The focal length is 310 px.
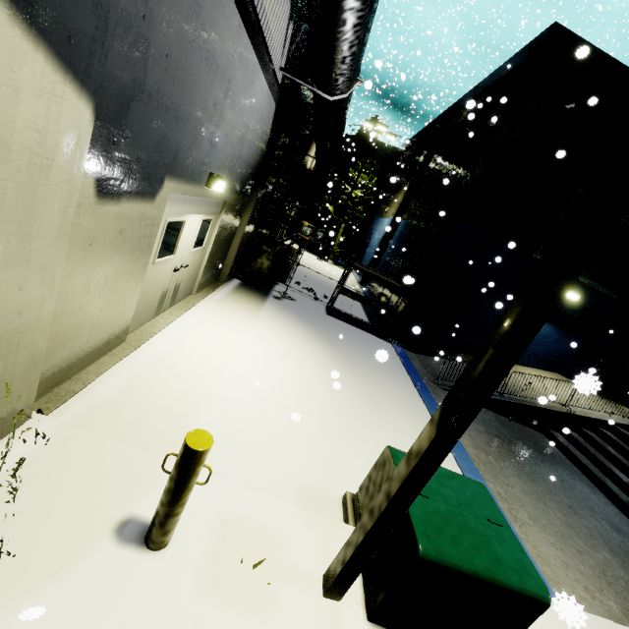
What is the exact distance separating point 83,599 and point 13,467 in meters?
1.32

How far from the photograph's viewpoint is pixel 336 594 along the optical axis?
289cm

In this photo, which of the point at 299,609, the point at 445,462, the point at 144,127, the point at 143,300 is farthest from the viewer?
the point at 445,462

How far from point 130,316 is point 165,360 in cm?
88

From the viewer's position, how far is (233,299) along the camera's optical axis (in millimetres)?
9078

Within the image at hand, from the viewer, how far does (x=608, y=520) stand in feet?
22.8

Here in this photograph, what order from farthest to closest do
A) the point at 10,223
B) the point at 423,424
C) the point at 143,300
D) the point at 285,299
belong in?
the point at 285,299 > the point at 423,424 > the point at 143,300 > the point at 10,223

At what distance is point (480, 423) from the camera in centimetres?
877

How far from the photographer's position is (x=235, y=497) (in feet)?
11.1

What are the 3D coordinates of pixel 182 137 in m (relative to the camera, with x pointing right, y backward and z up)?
(-1.73, -4.12, 2.32)

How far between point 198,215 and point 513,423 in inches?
428

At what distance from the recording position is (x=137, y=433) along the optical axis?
148 inches

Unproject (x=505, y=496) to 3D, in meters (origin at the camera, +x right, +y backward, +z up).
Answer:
(3.64, -6.00, -3.48)

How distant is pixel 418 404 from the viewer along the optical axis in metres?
8.14

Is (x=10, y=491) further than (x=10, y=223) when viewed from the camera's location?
Yes

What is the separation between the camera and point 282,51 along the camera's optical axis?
6492 mm

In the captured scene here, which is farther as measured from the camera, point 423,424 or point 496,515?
point 423,424

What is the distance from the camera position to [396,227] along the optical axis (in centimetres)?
2088

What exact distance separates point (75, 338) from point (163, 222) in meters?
2.09

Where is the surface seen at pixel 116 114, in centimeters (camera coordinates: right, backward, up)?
(-179, -285, 181)

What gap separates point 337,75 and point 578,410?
12.2 meters

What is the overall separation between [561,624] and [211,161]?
8092mm

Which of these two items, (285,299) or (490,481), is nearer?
(490,481)
